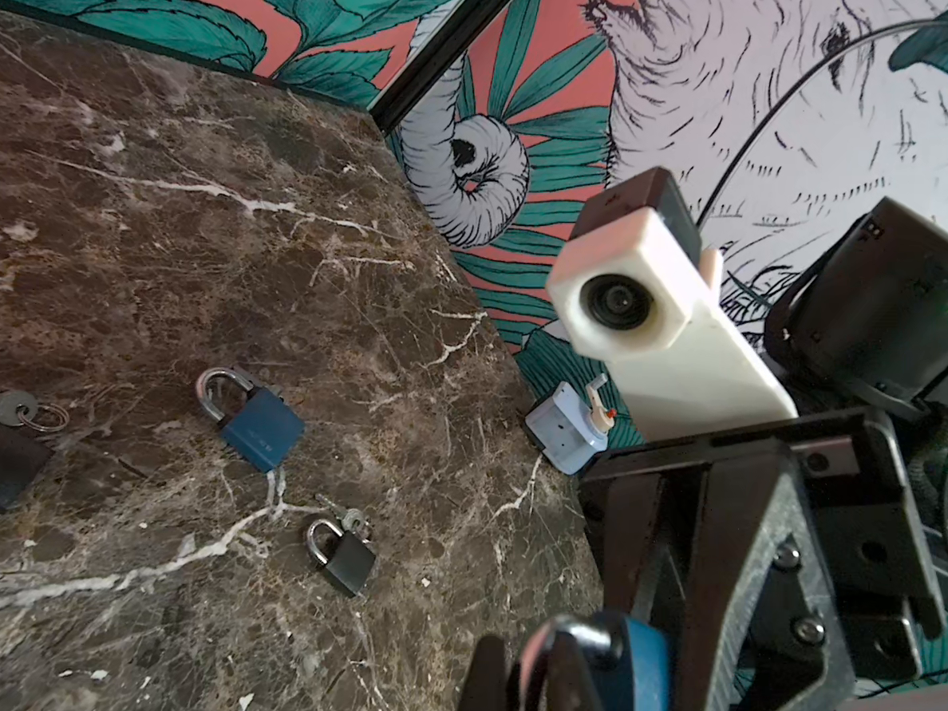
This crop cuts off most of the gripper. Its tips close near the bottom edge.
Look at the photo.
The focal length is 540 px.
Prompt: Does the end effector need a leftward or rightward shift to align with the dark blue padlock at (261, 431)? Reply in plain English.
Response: The side of the gripper that the dark blue padlock at (261, 431) is on is the left.

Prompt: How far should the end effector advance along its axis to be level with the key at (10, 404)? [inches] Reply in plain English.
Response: Measured along the approach axis, the fingertips are short of the key at (10, 404) by 6.6 in.

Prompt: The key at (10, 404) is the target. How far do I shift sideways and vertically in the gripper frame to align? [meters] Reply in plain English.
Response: To line the gripper up with the key at (10, 404) in its own frame, it should move 0.250 m left and 0.051 m down.

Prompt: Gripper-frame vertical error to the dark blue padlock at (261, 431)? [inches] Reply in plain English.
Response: The up/down offset of the dark blue padlock at (261, 431) from the tool axis, in the end effector's frame, is 4.4 in down.

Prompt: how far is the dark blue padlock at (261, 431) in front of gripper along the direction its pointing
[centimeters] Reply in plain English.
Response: The dark blue padlock at (261, 431) lies ahead of the gripper tips, along the gripper axis, by 23.5 cm.

